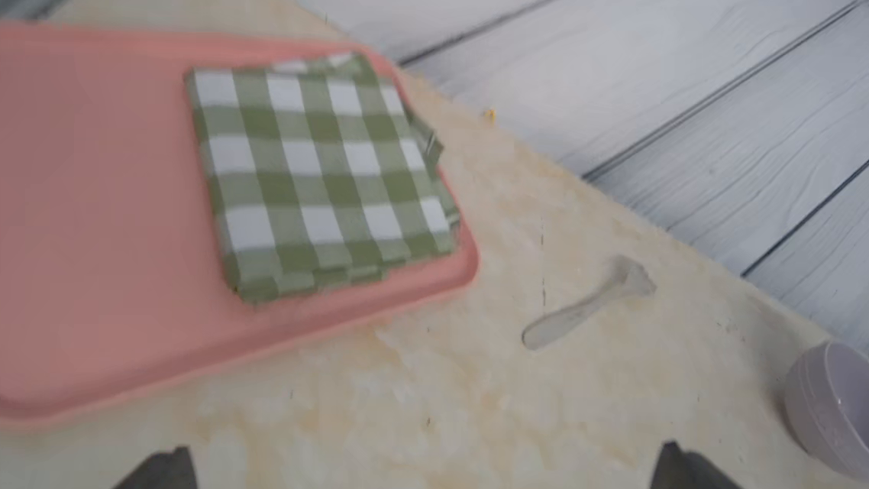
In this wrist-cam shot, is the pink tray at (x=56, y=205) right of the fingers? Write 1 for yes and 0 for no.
0
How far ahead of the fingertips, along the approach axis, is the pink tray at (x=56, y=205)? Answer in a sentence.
The pink tray at (x=56, y=205) is 17.9 cm ahead.
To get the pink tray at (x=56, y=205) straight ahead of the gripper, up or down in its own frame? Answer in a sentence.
Move down.
